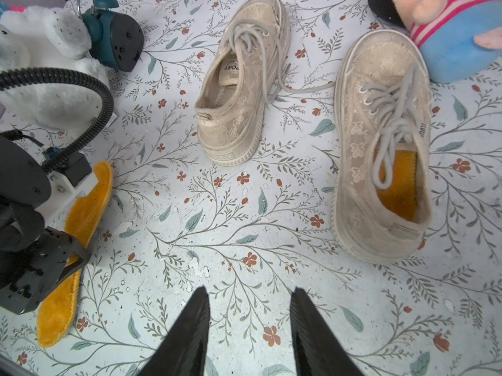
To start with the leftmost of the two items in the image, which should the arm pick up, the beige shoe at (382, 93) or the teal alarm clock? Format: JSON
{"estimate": "the teal alarm clock"}

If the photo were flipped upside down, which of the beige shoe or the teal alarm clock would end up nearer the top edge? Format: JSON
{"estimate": "the beige shoe"}

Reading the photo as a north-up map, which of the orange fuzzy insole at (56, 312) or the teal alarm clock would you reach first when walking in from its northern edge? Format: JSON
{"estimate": "the teal alarm clock"}

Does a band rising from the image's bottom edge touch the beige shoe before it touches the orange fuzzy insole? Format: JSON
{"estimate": "no"}

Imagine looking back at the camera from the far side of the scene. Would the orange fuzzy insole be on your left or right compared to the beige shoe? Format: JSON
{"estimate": "right"}

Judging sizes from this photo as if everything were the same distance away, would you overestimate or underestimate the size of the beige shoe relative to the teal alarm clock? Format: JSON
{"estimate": "overestimate"}

